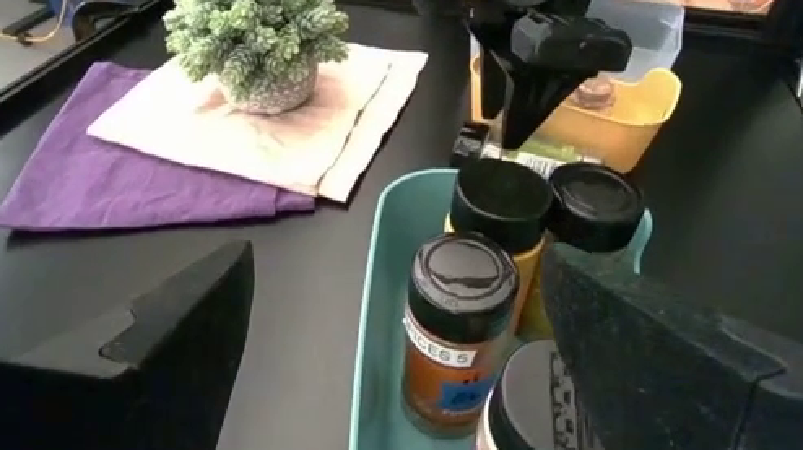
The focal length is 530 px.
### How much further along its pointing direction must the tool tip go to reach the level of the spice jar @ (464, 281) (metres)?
Close to 0.089 m.

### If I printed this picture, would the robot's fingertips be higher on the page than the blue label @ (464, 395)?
Yes.

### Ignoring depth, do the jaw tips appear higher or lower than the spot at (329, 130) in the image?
In the image, the jaw tips appear lower than the spot at (329, 130).

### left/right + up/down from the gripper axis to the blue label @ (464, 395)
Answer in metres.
It's 0.047 m to the right and 0.119 m down in the gripper's frame.

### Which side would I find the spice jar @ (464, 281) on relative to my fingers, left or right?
For the spice jar @ (464, 281), it's right.

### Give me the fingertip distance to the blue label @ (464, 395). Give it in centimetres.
About 15.7 cm straight-line.

